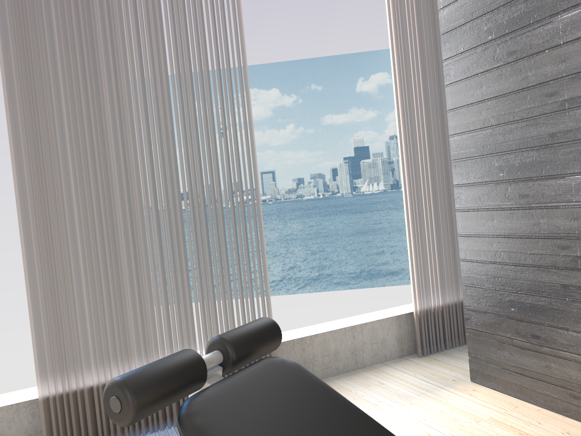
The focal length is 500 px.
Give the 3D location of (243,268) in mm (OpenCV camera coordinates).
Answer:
(-237, 254, 2546)

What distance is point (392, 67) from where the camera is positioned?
2.98 metres

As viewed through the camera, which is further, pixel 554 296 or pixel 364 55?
pixel 364 55

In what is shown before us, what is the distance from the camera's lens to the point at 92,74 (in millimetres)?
2250

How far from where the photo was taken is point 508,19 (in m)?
2.17

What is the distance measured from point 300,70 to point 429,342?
1186 inches

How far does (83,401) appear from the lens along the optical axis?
88.3 inches

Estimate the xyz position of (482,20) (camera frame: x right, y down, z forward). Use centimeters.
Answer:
(87, -90, 229)

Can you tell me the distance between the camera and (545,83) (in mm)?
2047

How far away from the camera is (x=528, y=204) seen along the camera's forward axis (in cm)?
217

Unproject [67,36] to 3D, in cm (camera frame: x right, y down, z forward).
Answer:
(-98, -80, 221)

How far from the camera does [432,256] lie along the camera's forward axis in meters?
3.11

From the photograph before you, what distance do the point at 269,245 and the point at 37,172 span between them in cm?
3000

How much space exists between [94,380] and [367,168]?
30.0 m

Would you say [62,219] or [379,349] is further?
[379,349]

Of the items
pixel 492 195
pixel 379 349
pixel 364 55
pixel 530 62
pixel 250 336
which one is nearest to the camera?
pixel 250 336

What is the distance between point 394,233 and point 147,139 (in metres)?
30.0

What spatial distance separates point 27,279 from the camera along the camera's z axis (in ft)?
6.98

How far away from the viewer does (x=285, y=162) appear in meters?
31.8

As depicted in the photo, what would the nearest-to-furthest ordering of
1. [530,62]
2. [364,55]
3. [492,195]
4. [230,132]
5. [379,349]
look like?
[530,62], [492,195], [230,132], [379,349], [364,55]

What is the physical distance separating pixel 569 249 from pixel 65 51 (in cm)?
229

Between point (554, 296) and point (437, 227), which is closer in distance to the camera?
point (554, 296)

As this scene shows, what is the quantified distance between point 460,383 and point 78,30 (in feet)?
8.21
